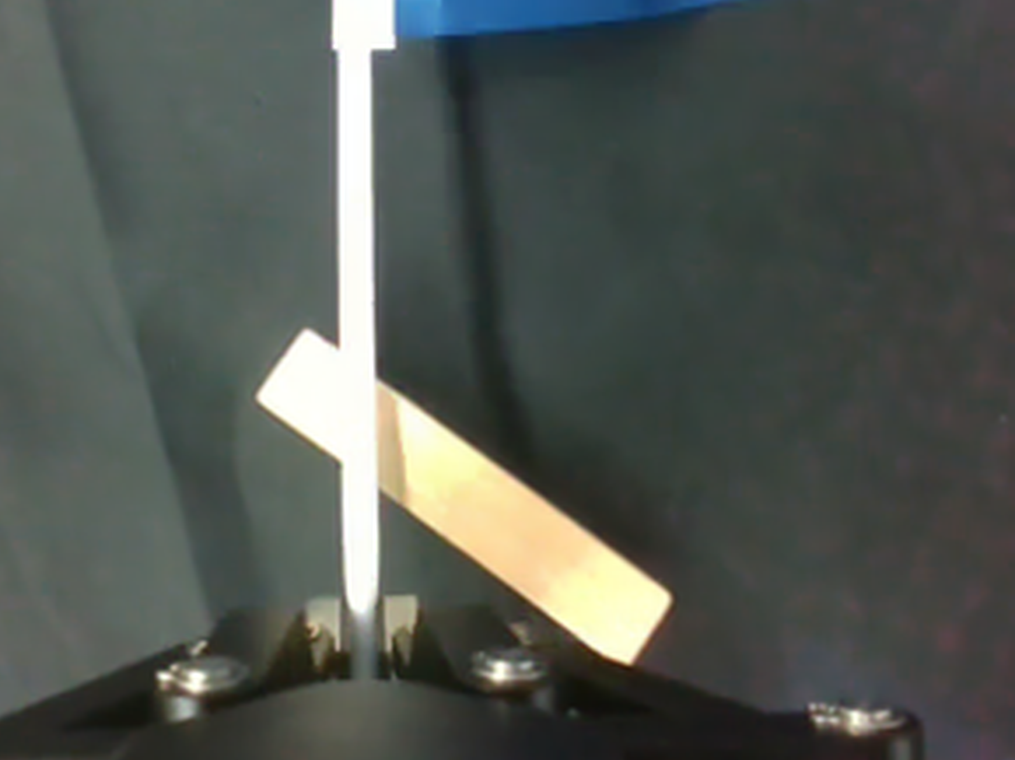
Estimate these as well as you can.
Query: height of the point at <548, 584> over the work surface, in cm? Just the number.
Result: 1.6
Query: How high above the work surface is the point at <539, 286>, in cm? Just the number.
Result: 0.0
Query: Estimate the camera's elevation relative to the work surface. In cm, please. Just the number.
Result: 28.8
